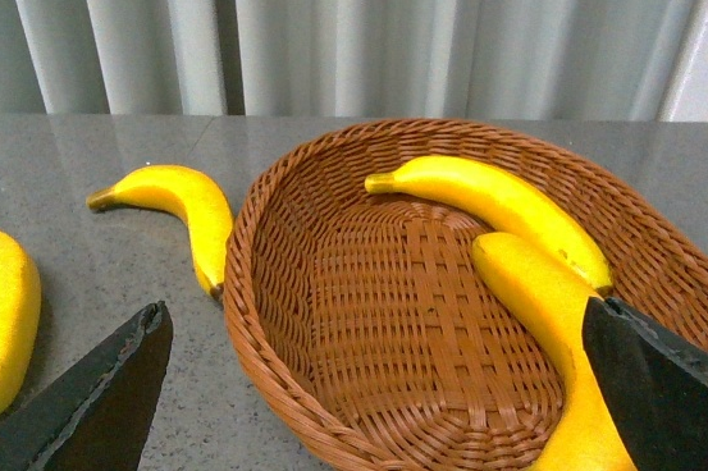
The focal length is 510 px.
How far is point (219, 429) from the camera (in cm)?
25.8
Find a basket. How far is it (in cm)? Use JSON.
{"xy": [369, 335], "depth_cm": 29.9}
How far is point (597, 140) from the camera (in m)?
0.588
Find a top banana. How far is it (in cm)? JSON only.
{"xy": [480, 188], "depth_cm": 38.5}
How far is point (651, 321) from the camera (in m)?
0.087
